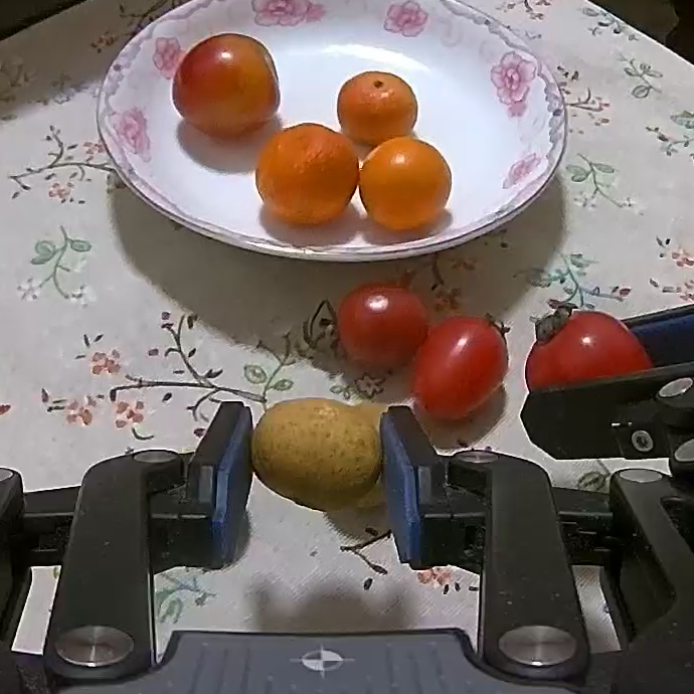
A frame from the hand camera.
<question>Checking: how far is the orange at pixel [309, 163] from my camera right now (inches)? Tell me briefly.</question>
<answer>10.0 in, roughly.</answer>
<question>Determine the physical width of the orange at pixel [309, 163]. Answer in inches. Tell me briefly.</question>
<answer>Approximately 1.4 in.</answer>
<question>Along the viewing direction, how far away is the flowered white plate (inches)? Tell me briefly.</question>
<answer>About 12.5 in from the camera.</answer>
